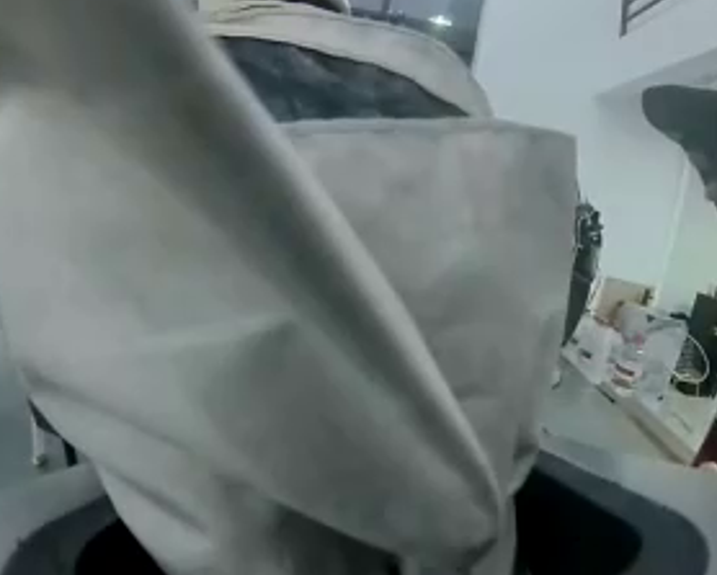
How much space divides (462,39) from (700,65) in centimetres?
197.3

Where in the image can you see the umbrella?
(300,339)

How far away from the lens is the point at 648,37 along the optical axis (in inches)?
87.67

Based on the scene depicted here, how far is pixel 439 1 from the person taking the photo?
295.7cm

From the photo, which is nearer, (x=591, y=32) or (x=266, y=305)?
(x=266, y=305)

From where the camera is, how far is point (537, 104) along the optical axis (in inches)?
114.33

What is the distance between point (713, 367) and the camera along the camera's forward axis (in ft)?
9.401

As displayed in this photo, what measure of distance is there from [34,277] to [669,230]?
4083 millimetres

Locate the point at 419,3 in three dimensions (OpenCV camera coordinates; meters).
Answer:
(0.561, -2.604, 2.992)

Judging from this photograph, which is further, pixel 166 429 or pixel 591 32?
pixel 591 32

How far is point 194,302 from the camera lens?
6.4 cm

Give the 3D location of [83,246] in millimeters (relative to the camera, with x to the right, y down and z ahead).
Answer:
(-50, -7, 62)

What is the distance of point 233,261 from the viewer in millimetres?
63

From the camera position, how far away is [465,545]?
8.2 centimetres

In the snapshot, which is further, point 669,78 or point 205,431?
point 669,78

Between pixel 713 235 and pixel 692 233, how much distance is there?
0.817ft

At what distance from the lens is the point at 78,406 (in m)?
0.067

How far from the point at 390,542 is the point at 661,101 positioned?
0.807ft
